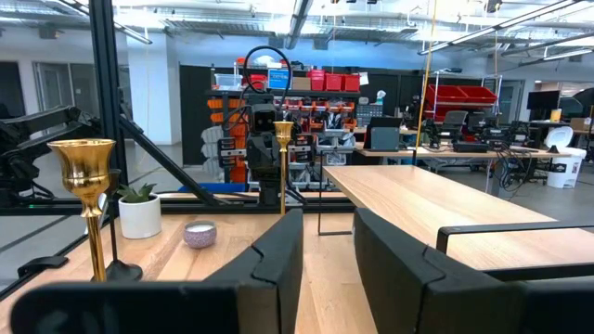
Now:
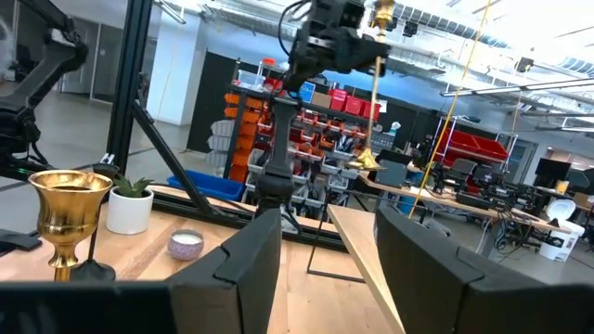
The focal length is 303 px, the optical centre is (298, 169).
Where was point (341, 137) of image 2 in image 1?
[329, 116]
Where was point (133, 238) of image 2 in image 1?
[150, 240]
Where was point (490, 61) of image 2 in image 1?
[459, 9]
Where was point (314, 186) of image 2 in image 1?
[314, 169]
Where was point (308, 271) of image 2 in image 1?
[319, 234]
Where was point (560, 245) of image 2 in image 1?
[563, 170]
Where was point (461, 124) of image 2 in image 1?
[445, 78]
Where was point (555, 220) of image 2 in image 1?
[553, 147]
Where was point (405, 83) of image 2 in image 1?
[381, 51]
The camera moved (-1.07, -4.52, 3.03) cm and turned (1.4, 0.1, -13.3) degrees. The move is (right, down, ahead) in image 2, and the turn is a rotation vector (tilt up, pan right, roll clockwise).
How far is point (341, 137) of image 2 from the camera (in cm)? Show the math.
Match in image 1: (329, 116)
Lens distortion: small
With the camera's turn undone = (329, 116) rotated by (-1.4, -0.1, 13.3) degrees = (339, 132)
Parallax in y = 132 - 137 = -5 px, too small to triangulate
Estimated depth ≈ 230.3 cm
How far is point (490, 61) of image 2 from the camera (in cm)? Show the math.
Match in image 1: (459, 9)
Lens distortion: small
With the camera's turn undone = (459, 9) rotated by (-1.4, -0.1, 13.3) degrees = (488, 59)
Parallax in x = 488 - 490 = -2 px, too small to triangulate
Estimated depth ≈ 426.2 cm
